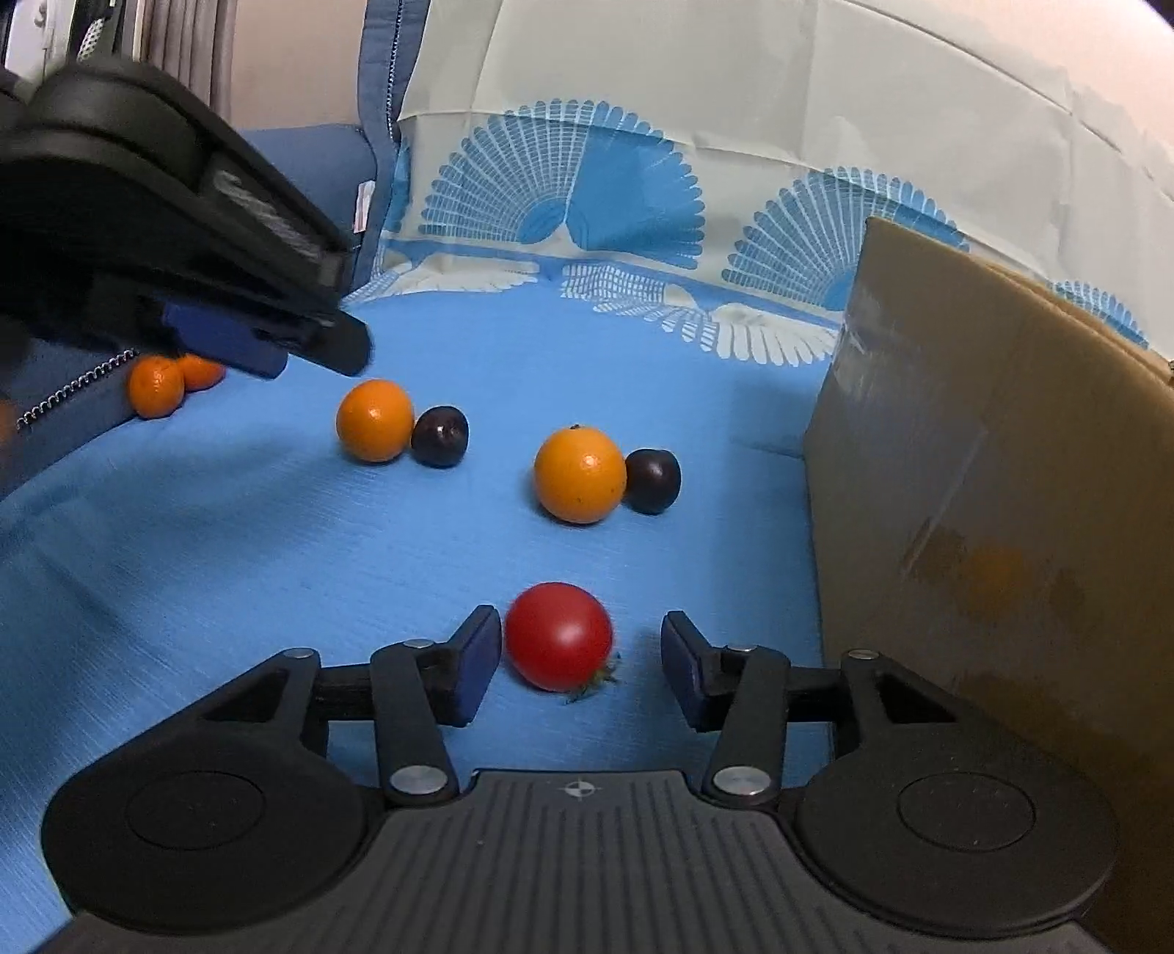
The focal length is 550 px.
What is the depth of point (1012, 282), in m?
0.097
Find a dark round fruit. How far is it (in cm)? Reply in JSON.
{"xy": [654, 472], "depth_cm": 23.1}
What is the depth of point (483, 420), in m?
0.280
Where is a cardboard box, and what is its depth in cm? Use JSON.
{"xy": [992, 439], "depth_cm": 10.2}
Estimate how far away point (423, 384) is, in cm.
30.3
